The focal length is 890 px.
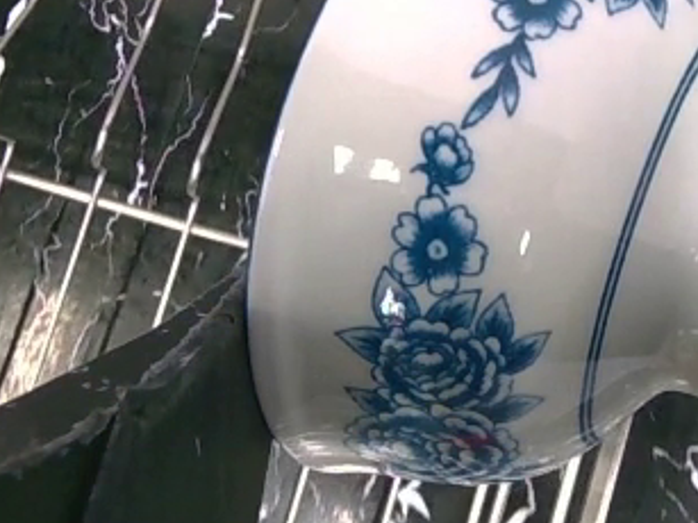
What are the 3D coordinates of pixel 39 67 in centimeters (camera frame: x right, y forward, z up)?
(-10.8, 33.0, 6.9)

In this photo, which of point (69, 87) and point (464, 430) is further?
point (69, 87)

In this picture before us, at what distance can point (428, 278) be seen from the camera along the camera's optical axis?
109 mm

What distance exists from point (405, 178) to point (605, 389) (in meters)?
0.034

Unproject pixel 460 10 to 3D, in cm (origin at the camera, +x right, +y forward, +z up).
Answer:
(1.4, 10.7, 3.1)

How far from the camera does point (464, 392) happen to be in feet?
0.369

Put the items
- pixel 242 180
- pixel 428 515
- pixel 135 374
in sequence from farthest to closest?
pixel 242 180 → pixel 135 374 → pixel 428 515

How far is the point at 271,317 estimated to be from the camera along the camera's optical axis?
119 mm

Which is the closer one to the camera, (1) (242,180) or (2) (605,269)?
(2) (605,269)

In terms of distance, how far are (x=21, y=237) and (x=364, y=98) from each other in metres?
0.252

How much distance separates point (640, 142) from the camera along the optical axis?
0.352 ft

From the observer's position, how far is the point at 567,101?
0.345 ft

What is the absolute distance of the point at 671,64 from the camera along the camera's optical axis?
0.362 ft

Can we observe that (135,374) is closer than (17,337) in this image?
Yes

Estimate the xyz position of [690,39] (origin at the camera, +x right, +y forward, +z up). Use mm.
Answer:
(46, 113, 30)

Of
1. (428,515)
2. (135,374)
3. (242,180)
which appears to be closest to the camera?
(428,515)

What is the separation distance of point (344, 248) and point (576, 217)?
29 millimetres

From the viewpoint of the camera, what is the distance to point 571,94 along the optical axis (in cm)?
10.5

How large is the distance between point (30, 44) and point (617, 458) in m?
0.305

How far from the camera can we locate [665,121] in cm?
10.9

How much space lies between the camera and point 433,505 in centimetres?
7.9

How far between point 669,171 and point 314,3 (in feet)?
0.776
